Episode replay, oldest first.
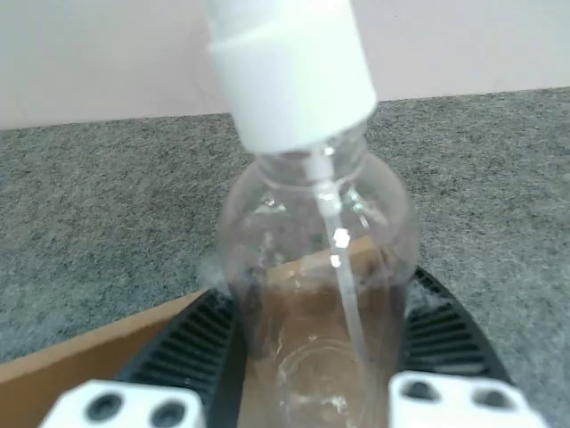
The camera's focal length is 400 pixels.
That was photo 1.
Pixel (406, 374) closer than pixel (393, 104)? yes
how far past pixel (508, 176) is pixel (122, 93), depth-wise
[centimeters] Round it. Just about 8 cm.
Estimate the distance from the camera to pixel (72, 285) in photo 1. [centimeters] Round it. Somewhere near 18 cm.
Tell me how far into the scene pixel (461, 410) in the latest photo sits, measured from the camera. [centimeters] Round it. Somewhere near 7 cm.
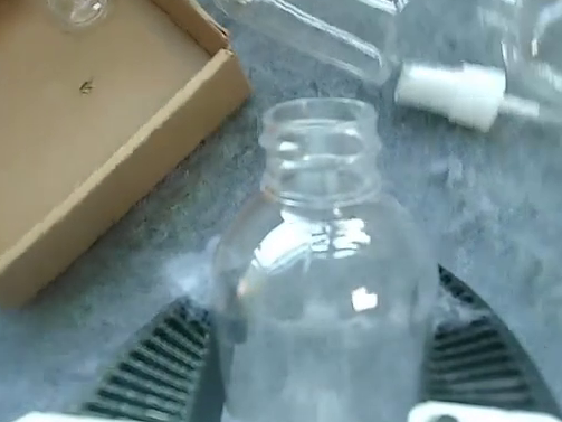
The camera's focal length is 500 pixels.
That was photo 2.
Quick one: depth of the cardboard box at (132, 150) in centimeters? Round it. Looks like 20 cm.
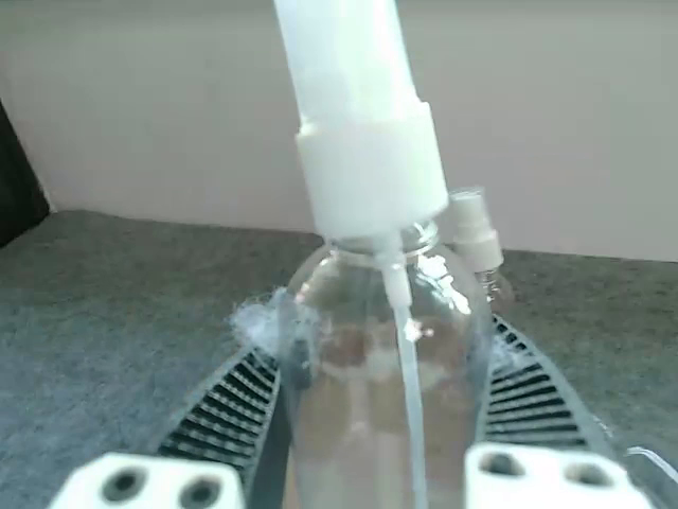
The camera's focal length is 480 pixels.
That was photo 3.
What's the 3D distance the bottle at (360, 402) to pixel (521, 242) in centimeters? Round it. My estimate is 37 cm.
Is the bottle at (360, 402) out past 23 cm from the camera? no
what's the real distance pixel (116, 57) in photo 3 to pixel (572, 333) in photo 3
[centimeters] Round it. That's roughly 45 cm.
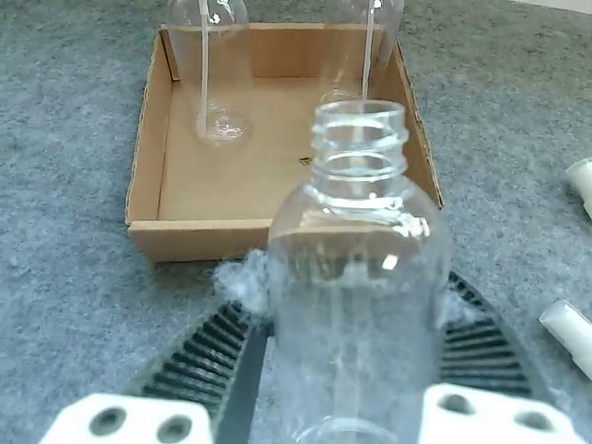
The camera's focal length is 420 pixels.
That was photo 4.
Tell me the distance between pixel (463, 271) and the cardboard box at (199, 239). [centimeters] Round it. Around 15 cm, point to point.
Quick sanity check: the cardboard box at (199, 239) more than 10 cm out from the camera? yes
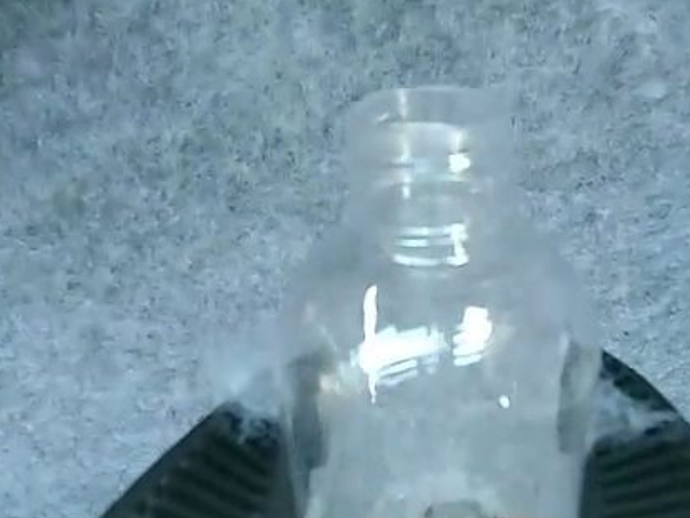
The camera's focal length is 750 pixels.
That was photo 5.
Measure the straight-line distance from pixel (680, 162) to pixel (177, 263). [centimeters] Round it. Estimated: 14 cm.
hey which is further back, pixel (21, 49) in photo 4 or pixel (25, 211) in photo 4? Pixel (21, 49) in photo 4 is further away.
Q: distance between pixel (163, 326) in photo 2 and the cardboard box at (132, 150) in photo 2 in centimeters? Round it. About 11 cm apart.
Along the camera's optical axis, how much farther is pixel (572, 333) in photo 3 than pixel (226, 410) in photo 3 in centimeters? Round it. About 25 cm further away.
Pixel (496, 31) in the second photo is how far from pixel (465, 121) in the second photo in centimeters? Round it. Best guess: 5 cm.
